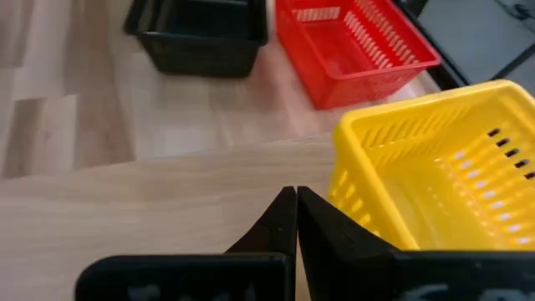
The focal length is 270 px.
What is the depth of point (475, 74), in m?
1.855
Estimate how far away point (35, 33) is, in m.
0.256
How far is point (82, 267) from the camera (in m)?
0.129
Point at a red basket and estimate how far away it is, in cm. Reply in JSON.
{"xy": [359, 51], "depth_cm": 31.3}
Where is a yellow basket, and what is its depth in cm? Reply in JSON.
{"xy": [431, 181], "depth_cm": 19.2}
